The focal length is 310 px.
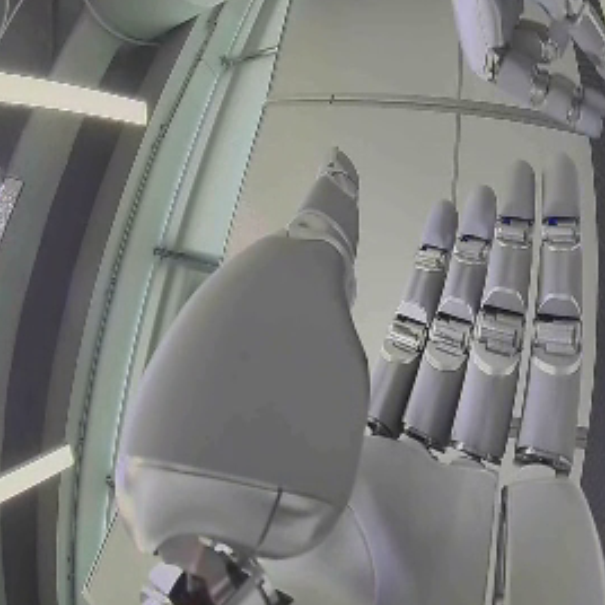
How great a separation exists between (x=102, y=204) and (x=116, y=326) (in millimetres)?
586

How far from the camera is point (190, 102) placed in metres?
1.736

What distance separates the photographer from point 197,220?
1706 millimetres

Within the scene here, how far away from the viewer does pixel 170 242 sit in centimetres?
179.4

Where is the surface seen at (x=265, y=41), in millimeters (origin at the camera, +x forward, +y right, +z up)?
(1649, -264, 1290)

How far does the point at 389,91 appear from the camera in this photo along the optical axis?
3.956 feet

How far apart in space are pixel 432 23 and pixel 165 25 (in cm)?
165.3

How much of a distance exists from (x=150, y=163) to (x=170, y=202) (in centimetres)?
23.8

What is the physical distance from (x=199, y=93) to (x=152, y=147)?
0.434 metres

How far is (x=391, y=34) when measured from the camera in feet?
4.019

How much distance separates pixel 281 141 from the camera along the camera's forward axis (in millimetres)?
1426

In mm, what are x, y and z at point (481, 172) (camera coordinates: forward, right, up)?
(994, 675, 385)

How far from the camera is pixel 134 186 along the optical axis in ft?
5.270

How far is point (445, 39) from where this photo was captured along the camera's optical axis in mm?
1106

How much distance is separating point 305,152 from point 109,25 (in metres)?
1.561

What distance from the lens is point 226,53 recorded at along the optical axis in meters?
1.813

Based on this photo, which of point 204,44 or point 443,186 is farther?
point 204,44

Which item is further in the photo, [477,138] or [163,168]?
[163,168]

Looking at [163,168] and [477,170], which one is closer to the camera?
[477,170]

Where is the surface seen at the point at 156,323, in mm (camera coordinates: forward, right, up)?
(1803, -893, -118)

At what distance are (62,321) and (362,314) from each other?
1810 mm
